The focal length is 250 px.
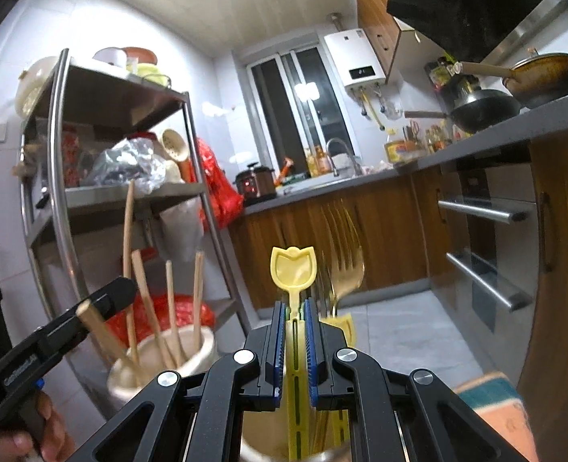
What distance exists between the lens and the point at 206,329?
0.154m

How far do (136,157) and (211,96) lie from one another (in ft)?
5.315

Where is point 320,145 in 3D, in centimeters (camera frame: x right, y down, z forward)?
(30.9, -74.7, 205.8)

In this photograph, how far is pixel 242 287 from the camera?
1645 millimetres

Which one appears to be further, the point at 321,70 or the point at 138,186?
the point at 321,70

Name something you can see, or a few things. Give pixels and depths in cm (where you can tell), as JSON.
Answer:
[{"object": "oven", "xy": [493, 255], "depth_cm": 50.0}, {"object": "yellow plastic utensil", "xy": [293, 269], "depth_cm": 14.2}, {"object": "steel shelf rack", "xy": [66, 191]}, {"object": "metal cup", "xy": [296, 461]}]

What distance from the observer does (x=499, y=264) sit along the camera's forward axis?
0.469 metres

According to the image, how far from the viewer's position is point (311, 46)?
191.6cm

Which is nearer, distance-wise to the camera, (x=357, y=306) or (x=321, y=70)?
(x=357, y=306)

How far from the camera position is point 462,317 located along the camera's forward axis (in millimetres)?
808

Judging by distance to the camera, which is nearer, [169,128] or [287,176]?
[169,128]

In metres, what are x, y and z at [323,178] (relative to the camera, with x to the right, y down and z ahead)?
(0.308, -0.416, 1.926)

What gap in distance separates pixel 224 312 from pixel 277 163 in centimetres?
166.5

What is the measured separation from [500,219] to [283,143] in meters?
1.974

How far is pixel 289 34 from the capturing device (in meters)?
1.829

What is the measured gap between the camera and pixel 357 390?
2.31 inches

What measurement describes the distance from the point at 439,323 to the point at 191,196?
4.096ft

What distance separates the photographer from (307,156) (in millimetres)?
2059
